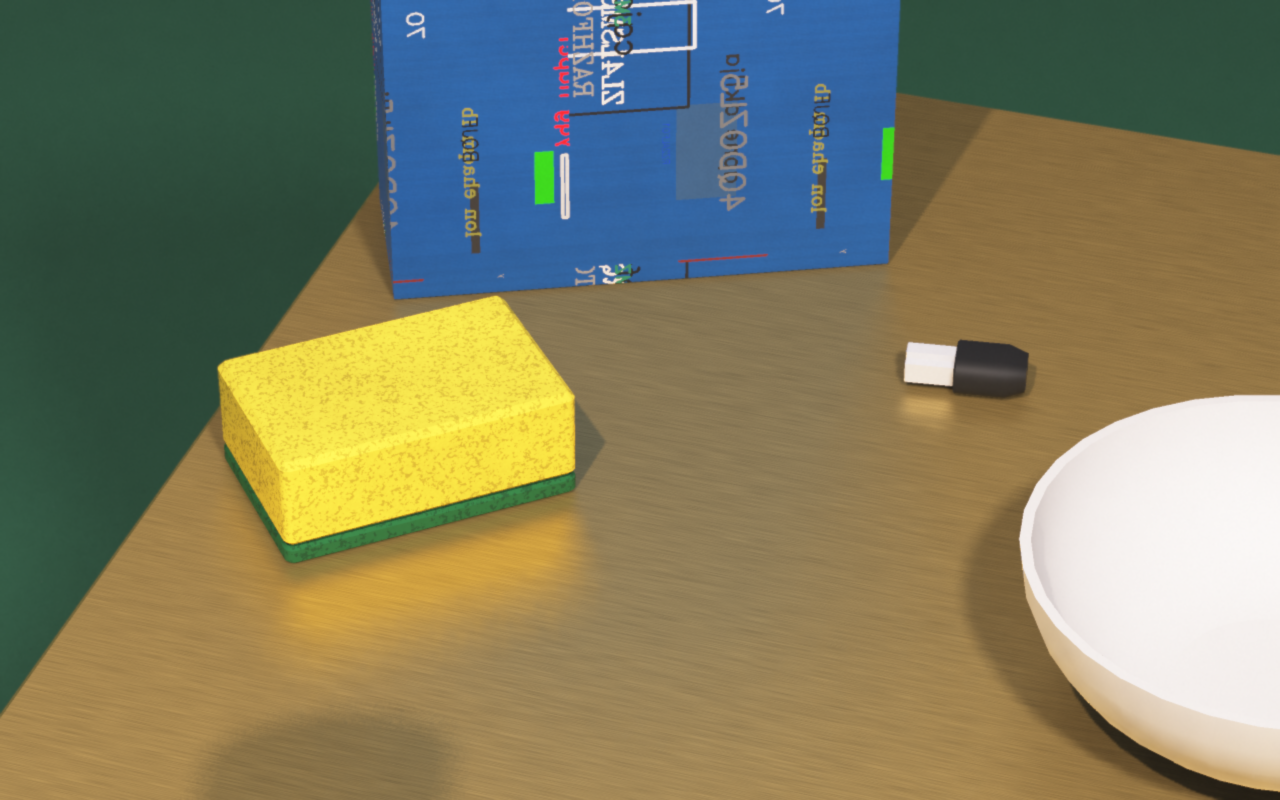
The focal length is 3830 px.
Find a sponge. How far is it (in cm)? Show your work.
Location: (396, 428)
Edge pixels: (231, 468), (568, 387)
Size in pixels = √((568 - 231)² + (468 - 387)²) = 347 px
Real size ≈ 10.4 cm
Depth = focal length × real size / size in pixels = 3830 × 10.4 / 347 = 114.8 cm
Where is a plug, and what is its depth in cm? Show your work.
Location: (969, 367)
Edge pixels: (905, 361), (1026, 373)
Size in pixels = √((1026 - 905)² + (373 - 361)²) = 122 px
Real size ≈ 3.7 cm
Depth = focal length × real size / size in pixels = 3830 × 3.7 / 122 = 116.2 cm
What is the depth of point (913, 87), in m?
2.57
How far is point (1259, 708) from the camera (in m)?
1.04
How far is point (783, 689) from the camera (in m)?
1.05
